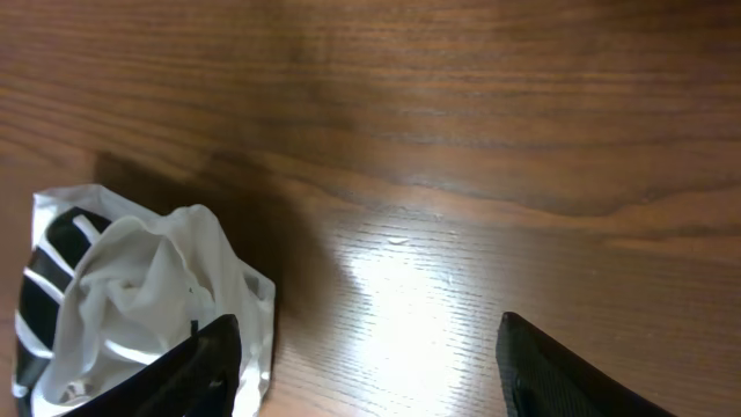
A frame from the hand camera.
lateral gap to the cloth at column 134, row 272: Left 15 cm
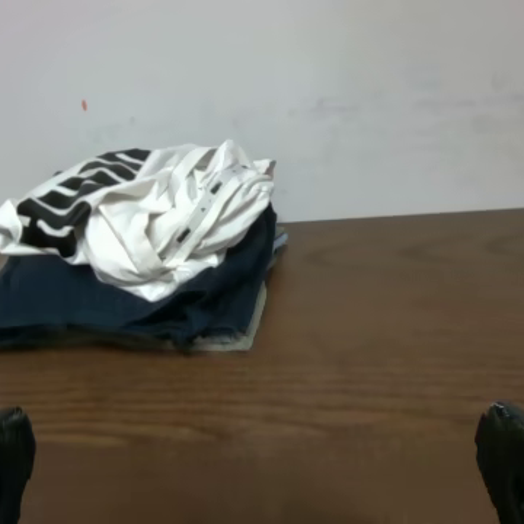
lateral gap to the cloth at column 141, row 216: Left 9 cm
